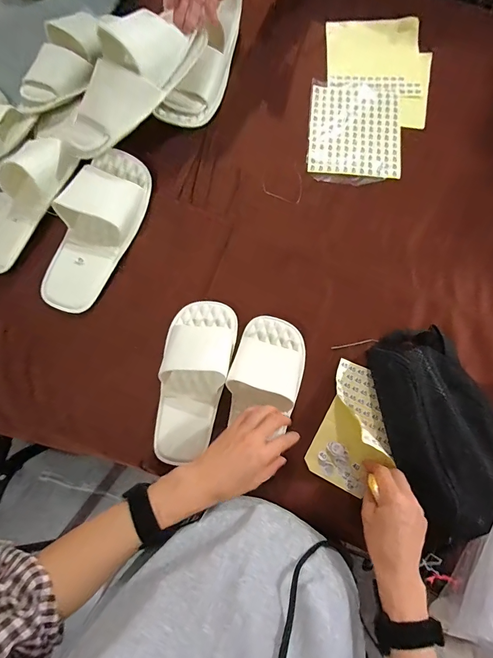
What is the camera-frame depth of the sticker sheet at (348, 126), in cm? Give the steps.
Opposite edges: (362, 83), (362, 181)
Real span across the line of sight ~ 16.9 cm
Span in pixels = 181 - 83 = 98 px
Focal length ~ 350 px
Distance = focal length * real span / span in pixels = 350 * 16.9 / 98 = 60.4 cm
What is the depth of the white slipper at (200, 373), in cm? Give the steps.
Opposite edges: (212, 301), (169, 465)
Real span across the line of sight ~ 24.9 cm
Span in pixels = sqrt((212 - 169)**2 + (465 - 301)**2) = 170 px
Distance = focal length * real span / span in pixels = 350 * 24.9 / 170 = 51.3 cm
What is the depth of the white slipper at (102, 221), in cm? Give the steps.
Opposite edges: (127, 152), (50, 307)
Real span across the line of sight ~ 27.1 cm
Span in pixels = sqrt((127 - 50)**2 + (307 - 152)**2) = 173 px
Distance = focal length * real span / span in pixels = 350 * 27.1 / 173 = 54.8 cm
